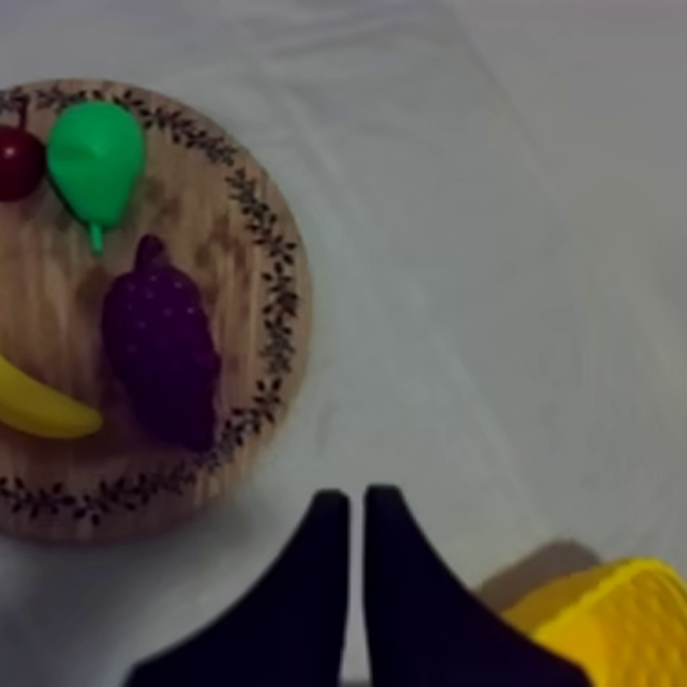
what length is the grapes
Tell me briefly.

Around 11.0 centimeters, longest side.

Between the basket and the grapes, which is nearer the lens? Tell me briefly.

The grapes are in front.

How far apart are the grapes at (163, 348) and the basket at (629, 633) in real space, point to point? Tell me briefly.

38.8 centimeters

